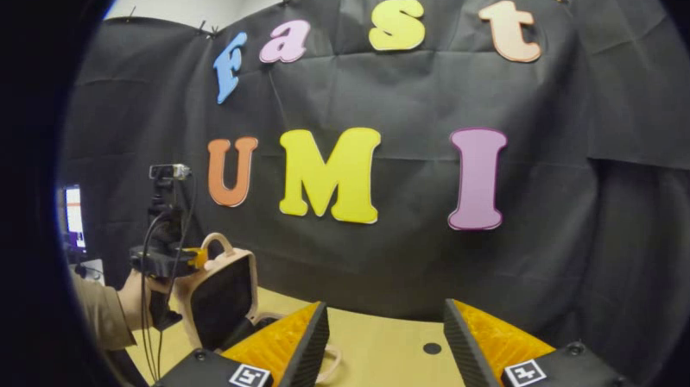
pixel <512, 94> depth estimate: 661 mm.
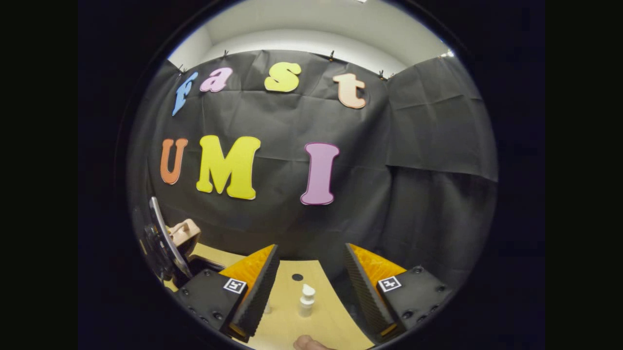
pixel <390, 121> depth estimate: 822 mm.
